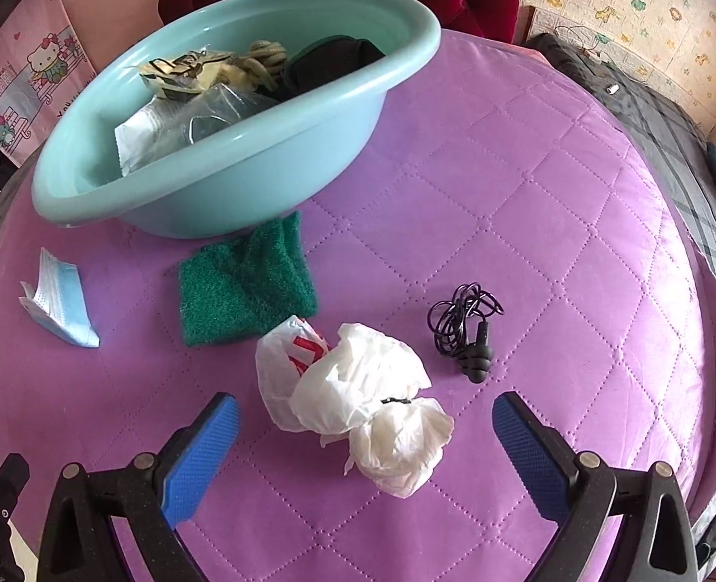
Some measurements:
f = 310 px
Q: How far apart are point (x=400, y=224) and point (x=122, y=188) in real space, point to point in cm? A rough figure will do. Spell it out.
A: fourteen centimetres
Q: Locate a crumpled white plastic bag with one point. If it isn't there, say can't see it.
A: (x=359, y=399)
Q: Measure point (x=411, y=531) to point (x=402, y=130), straight line. In cm, please. A rough figure will do. Spell it out.
A: twenty-five centimetres
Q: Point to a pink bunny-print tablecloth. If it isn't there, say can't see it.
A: can't see it
